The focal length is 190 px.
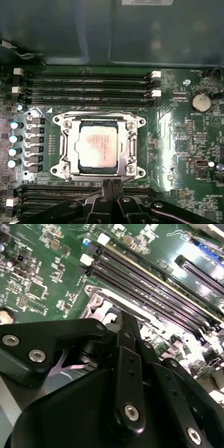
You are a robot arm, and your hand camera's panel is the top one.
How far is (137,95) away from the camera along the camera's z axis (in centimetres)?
20.8

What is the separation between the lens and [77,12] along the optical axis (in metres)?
0.12

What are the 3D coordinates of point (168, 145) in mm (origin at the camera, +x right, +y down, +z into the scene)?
(63, 38, 210)

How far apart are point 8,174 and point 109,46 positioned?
6.79 inches

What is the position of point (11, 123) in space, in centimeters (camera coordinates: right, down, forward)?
(-11.4, 1.2, 20.2)

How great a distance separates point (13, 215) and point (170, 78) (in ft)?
0.73

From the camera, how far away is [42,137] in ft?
0.66

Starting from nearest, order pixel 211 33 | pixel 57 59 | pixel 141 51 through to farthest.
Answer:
pixel 211 33 → pixel 141 51 → pixel 57 59

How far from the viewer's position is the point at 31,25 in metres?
0.14

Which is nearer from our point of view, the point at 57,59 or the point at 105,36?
the point at 105,36

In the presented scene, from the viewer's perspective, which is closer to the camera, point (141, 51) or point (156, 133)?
point (141, 51)

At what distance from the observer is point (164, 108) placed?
0.21 meters

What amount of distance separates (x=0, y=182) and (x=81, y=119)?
4.47 inches

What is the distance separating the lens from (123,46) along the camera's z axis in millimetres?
172

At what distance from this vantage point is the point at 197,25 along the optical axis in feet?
0.46

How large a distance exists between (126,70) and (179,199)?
154 mm

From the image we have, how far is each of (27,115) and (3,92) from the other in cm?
3.9

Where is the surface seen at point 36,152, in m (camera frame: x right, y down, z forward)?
(-0.082, 0.043, 0.193)

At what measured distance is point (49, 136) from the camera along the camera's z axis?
202 millimetres

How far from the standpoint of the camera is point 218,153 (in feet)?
0.70

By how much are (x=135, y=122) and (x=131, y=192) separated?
0.07m

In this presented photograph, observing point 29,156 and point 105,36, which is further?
point 29,156

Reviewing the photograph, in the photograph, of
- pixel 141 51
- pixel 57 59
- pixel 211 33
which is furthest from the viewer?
pixel 57 59
